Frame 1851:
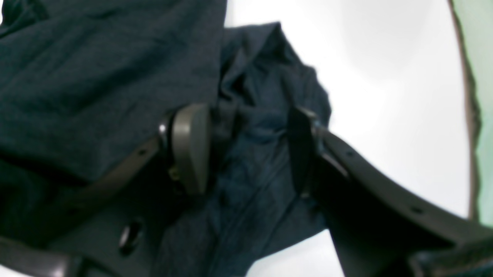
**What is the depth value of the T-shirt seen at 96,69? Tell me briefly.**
It's roughly 0.115m from the lens.

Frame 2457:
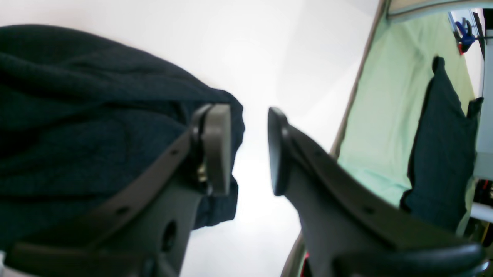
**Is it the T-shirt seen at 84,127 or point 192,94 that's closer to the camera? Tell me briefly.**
That's the T-shirt seen at 84,127.

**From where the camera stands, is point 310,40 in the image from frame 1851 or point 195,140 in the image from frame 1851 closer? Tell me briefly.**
Point 195,140 in the image from frame 1851 sits closer.

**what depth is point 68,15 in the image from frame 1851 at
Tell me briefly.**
Estimated at 0.116m.

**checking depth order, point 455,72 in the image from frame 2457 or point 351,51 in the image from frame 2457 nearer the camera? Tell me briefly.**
Point 351,51 in the image from frame 2457 is nearer the lens.

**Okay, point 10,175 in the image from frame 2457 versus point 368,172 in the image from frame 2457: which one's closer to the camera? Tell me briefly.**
Point 10,175 in the image from frame 2457 is closer to the camera.

